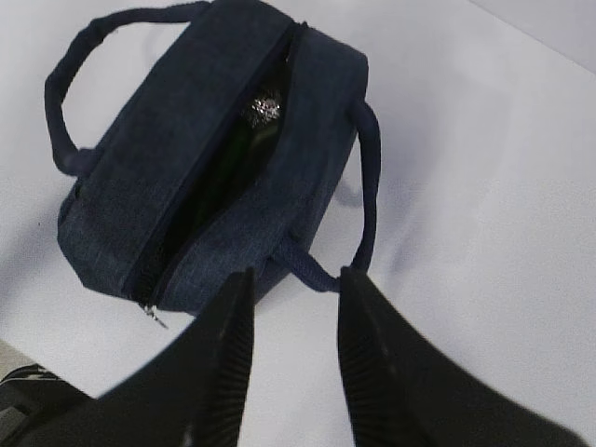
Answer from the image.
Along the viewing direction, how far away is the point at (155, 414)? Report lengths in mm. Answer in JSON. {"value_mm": 62}
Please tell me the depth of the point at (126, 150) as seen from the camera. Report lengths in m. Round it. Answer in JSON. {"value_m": 0.27}
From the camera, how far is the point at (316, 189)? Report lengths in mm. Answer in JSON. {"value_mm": 283}
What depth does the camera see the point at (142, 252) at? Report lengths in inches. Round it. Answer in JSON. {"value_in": 11}
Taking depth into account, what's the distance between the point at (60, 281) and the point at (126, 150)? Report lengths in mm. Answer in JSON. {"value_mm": 217}
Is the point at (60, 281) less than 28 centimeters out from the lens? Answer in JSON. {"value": false}
